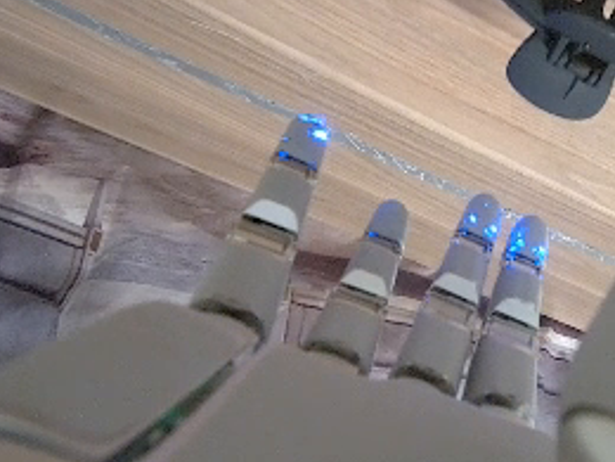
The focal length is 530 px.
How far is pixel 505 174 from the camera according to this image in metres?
0.343

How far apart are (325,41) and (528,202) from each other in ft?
0.594

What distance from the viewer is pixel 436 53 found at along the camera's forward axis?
0.262m

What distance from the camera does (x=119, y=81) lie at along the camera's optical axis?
0.482 metres

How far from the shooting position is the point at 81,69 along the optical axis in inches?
19.39

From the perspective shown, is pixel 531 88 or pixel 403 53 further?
pixel 403 53

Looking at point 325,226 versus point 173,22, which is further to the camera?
point 325,226

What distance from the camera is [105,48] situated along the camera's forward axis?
17.12 inches

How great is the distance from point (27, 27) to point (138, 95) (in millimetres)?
78

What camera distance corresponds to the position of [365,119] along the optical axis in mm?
360

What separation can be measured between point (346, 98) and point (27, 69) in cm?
32.7

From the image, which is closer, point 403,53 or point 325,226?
point 403,53

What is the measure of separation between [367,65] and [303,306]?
0.338m

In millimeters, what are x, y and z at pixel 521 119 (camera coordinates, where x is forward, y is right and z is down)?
(277, 119, -58)

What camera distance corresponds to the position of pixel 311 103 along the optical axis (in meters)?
0.371

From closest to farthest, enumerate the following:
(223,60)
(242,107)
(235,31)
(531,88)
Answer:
(531,88) → (235,31) → (223,60) → (242,107)

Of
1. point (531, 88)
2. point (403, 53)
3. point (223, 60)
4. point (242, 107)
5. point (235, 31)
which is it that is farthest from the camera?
point (242, 107)

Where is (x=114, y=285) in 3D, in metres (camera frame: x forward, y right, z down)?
(0.583, -0.172, 0.050)

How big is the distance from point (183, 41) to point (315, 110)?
8.6 cm

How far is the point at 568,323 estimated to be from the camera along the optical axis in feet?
2.064

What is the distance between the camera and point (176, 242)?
60.1 centimetres

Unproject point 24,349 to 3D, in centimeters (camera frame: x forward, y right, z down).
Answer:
(57.7, -24.3, 10.2)

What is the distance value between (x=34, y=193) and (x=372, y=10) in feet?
1.552
